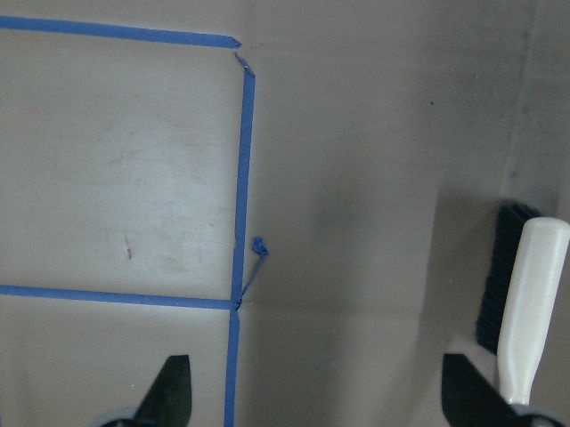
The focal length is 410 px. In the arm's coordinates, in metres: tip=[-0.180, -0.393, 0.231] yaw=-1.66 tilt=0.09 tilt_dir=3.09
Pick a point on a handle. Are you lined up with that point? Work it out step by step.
Handle: pixel (541, 253)
Where the gripper would land: (299, 227)
Gap right in the picture: about 0.202 m
Gap up in the picture: about -0.012 m
Picture right, in the arm's axes = (cos(yaw), sin(yaw)) = (cos(-1.66), sin(-1.66)) = (-0.089, -0.996)
Picture up, in the arm's axes = (-sin(yaw), cos(yaw)) = (0.996, -0.089)
Move = gap right * picture right + gap up * picture up = 0.202 * (-0.089, -0.996) + (-0.012) * (0.996, -0.089) = (-0.030, -0.200) m
Target = tip + move = (-0.180, -0.393) + (-0.030, -0.200) = (-0.210, -0.593) m
Distance to move = sqrt((-0.030)^2 + (-0.200)^2) = 0.202 m
Lined up (within 0.02 m)? 0.202 >= 0.02, so no
